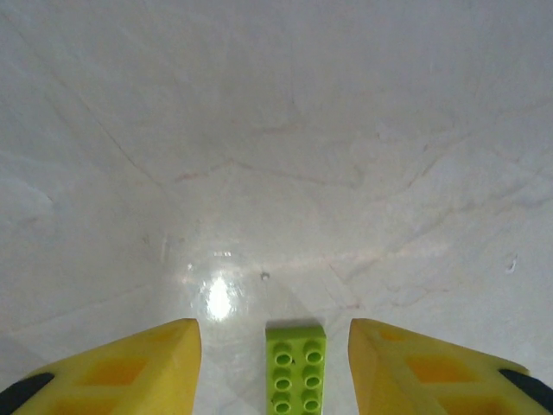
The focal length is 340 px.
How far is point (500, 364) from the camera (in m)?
0.06
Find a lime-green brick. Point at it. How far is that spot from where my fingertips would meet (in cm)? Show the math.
Where the fingertips would meet: at (274, 337), depth ≈ 9.3 cm
Lime-green brick: at (297, 372), depth ≈ 17.8 cm
Ahead = object depth - fingertip depth = 17.8 - 9.3 = 8.5 cm
Right of the fingertips ≈ 1.3 cm
Down from the fingertips ≈ 5.1 cm
Distance = √(ahead² + right² + down²) = √(8.5² + 1.3² + 5.1²) = 10.0 cm
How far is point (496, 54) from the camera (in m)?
0.15
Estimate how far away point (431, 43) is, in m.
0.15
